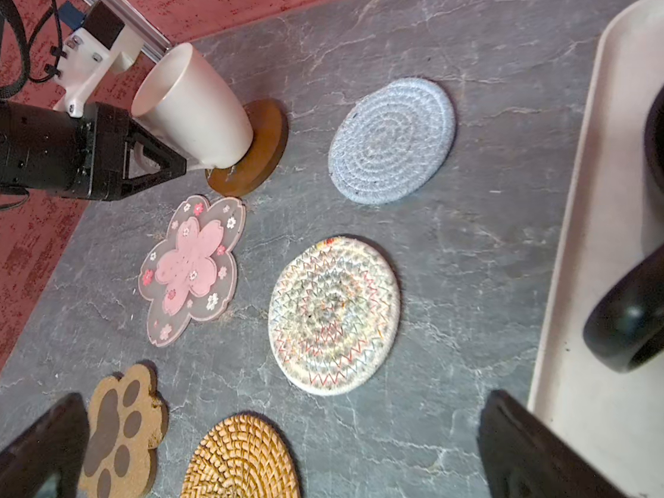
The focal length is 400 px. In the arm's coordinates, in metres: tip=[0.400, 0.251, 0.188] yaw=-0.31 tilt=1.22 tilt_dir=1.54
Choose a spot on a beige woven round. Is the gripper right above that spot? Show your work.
Beige woven round: at (333, 314)
Spot straight below the gripper: (481, 471)
Error right in the image ~ -0.070 m
Error up in the image ~ 0.091 m
Image right, in the arm's axes = (cos(yaw), sin(yaw)) = (cos(-0.31), sin(-0.31)) = (0.952, -0.305)
Image up, in the arm's axes = (-sin(yaw), cos(yaw)) = (0.305, 0.952)
Move = error right * image right + error up * image up = -0.070 * (0.952, -0.305) + 0.091 * (0.305, 0.952) = (-0.039, 0.108) m
Target = tip + move = (0.400, 0.251) + (-0.039, 0.108) = (0.361, 0.359) m
Length of the move = sqrt((-0.039)**2 + 0.108**2) = 0.115 m
Lined up (within 0.02 m)? 0.115 >= 0.02, so no
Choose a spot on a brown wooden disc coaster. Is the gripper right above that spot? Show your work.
Brown wooden disc coaster: at (265, 139)
Spot straight below the gripper: (481, 471)
Error right in the image ~ -0.123 m
Error up in the image ~ 0.275 m
Image right, in the arm's axes = (cos(yaw), sin(yaw)) = (cos(-0.31), sin(-0.31)) = (0.952, -0.305)
Image up, in the arm's axes = (-sin(yaw), cos(yaw)) = (0.305, 0.952)
Move = error right * image right + error up * image up = -0.123 * (0.952, -0.305) + 0.275 * (0.305, 0.952) = (-0.033, 0.299) m
Target = tip + move = (0.400, 0.251) + (-0.033, 0.299) = (0.367, 0.550) m
Length of the move = sqrt((-0.033)**2 + 0.299**2) = 0.301 m
Lined up (within 0.02 m)? 0.301 >= 0.02, so no
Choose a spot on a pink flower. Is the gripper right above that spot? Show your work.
Pink flower: at (193, 267)
Spot straight below the gripper: (481, 471)
Error right in the image ~ -0.224 m
Error up in the image ~ 0.176 m
Image right, in the arm's axes = (cos(yaw), sin(yaw)) = (cos(-0.31), sin(-0.31)) = (0.952, -0.305)
Image up, in the arm's axes = (-sin(yaw), cos(yaw)) = (0.305, 0.952)
Move = error right * image right + error up * image up = -0.224 * (0.952, -0.305) + 0.176 * (0.305, 0.952) = (-0.160, 0.236) m
Target = tip + move = (0.400, 0.251) + (-0.160, 0.236) = (0.240, 0.487) m
Length of the move = sqrt((-0.160)**2 + 0.236**2) = 0.285 m
Lined up (within 0.02 m)? 0.285 >= 0.02, so no
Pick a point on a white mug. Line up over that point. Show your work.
White mug: at (193, 109)
Spot straight below the gripper: (481, 471)
Error right in the image ~ -0.135 m
Error up in the image ~ 0.251 m
Image right, in the arm's axes = (cos(yaw), sin(yaw)) = (cos(-0.31), sin(-0.31)) = (0.952, -0.305)
Image up, in the arm's axes = (-sin(yaw), cos(yaw)) = (0.305, 0.952)
Move = error right * image right + error up * image up = -0.135 * (0.952, -0.305) + 0.251 * (0.305, 0.952) = (-0.052, 0.280) m
Target = tip + move = (0.400, 0.251) + (-0.052, 0.280) = (0.348, 0.531) m
Length of the move = sqrt((-0.052)**2 + 0.280**2) = 0.285 m
Lined up before moving (within 0.02 m)? 0.285 >= 0.02, so no
